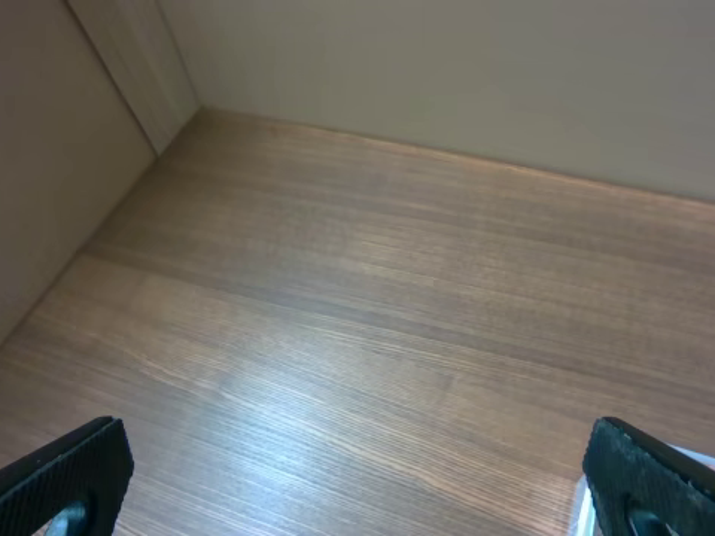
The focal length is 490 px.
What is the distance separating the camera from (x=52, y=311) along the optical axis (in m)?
0.542

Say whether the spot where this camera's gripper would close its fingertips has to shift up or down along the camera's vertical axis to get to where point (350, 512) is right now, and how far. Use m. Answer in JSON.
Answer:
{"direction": "down", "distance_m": 0.165}

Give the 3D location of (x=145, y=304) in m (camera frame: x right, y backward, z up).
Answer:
(-0.233, -0.531, -0.040)

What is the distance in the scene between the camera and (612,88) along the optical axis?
455 millimetres

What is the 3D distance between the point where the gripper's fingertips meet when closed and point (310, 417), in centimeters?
36.0

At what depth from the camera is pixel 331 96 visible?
1.974ft

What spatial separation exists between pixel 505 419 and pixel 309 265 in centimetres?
25.3

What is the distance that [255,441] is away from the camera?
432mm

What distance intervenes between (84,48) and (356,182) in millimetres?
328

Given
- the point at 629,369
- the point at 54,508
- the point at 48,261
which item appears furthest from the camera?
the point at 48,261

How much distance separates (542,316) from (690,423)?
14.5cm

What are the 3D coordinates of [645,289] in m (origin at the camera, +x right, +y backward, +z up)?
(0.280, -0.464, -0.021)

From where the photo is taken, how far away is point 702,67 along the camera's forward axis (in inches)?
16.12

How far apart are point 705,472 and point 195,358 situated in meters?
0.473

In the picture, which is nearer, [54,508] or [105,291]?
[54,508]

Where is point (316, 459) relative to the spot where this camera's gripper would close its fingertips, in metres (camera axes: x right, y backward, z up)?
(-0.035, -0.322, -0.131)

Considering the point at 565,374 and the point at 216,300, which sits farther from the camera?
the point at 216,300

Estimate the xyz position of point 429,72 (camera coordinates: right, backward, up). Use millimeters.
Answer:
(78, -520, 211)

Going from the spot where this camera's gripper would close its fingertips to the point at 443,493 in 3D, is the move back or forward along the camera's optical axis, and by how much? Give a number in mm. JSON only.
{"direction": "forward", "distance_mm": 294}

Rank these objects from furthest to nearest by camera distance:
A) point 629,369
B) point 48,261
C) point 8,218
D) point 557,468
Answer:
point 48,261 → point 8,218 → point 629,369 → point 557,468

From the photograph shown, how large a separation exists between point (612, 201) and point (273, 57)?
42.8 cm

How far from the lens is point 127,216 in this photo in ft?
1.998

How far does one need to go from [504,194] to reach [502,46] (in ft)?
0.519

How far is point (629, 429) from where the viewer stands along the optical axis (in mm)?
84

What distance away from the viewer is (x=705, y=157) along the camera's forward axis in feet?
1.556

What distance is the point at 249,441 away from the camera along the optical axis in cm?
43.3

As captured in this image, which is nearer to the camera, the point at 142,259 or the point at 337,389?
the point at 337,389
